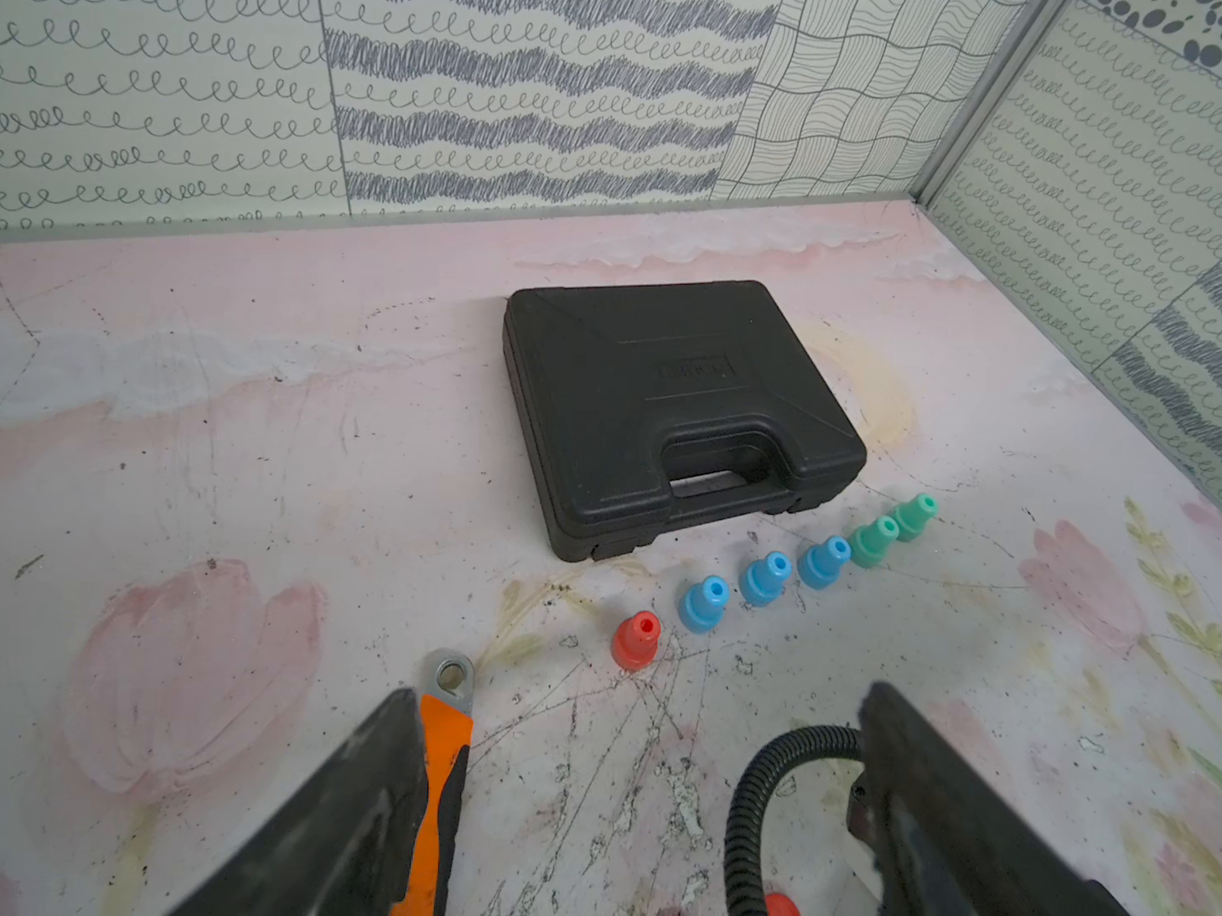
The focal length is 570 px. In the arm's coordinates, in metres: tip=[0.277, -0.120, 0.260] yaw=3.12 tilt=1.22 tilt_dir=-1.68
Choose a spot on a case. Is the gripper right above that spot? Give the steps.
Case: pixel (666, 380)
Where the gripper would land: (527, 872)
Offset right in the picture ≈ 0.058 m
Offset up in the picture ≈ 0.252 m
Picture right, in the arm's axes = (cos(yaw), sin(yaw)) = (cos(3.12), sin(3.12)) = (-1.000, 0.022)
Picture up, in the arm's axes = (-sin(yaw), cos(yaw)) = (-0.022, -1.000)
Move = offset right · picture right + offset up · picture up = 0.058 · (-1.000, 0.022) + 0.252 · (-0.022, -1.000) = (-0.064, -0.251) m
Target = tip + move = (0.277, -0.120) + (-0.064, -0.251) = (0.213, -0.371) m
Length of the move = √((-0.064)² + (-0.251)²) = 0.259 m
Lined up (within 0.02 m)? 0.259 ≥ 0.02, so no
